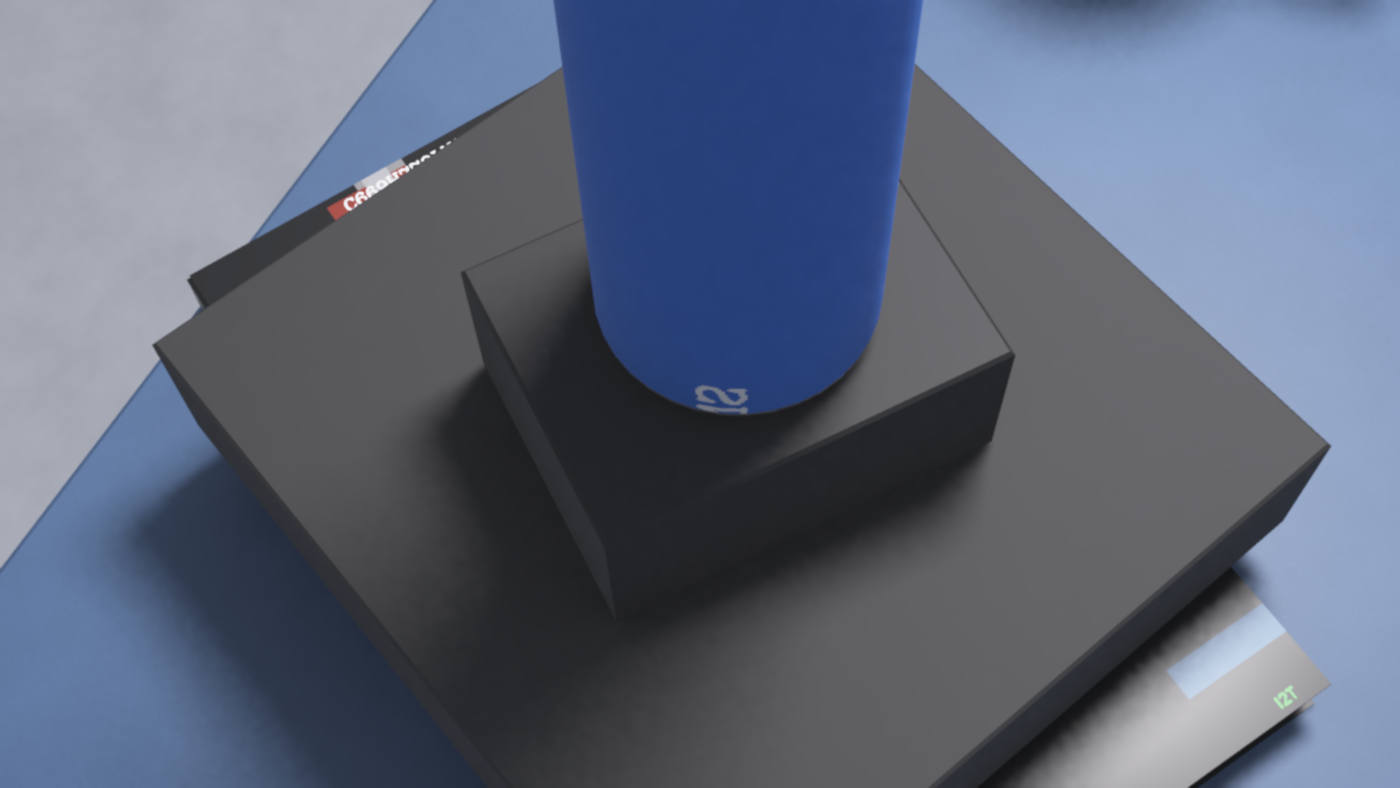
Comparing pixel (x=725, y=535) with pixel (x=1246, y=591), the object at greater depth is pixel (x=1246, y=591).
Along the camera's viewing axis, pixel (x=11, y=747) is 0.423 metres out.
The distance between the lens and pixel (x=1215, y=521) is 0.383 metres.
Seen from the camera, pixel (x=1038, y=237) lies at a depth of 0.412 metres.
